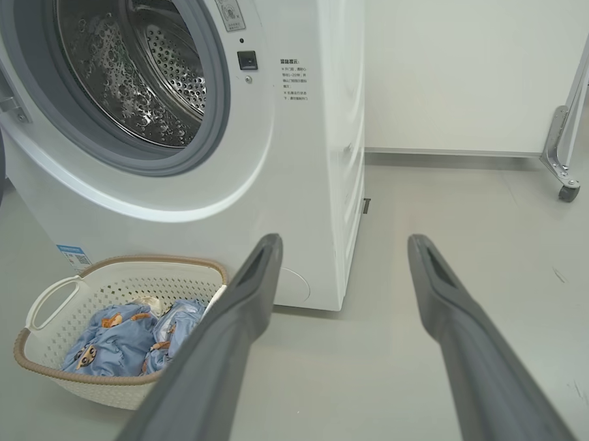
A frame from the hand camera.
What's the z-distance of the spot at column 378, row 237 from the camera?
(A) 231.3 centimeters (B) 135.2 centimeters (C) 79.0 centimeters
(C) 79.0 centimeters
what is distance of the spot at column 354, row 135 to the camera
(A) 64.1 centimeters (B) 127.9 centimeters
(A) 64.1 centimeters
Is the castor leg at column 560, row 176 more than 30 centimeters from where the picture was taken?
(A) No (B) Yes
(B) Yes
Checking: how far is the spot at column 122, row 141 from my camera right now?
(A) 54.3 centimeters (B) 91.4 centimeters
(A) 54.3 centimeters
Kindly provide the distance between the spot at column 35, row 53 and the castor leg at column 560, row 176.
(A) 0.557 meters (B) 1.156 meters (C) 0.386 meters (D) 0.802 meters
(B) 1.156 meters
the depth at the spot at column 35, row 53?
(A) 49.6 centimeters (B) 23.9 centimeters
(A) 49.6 centimeters
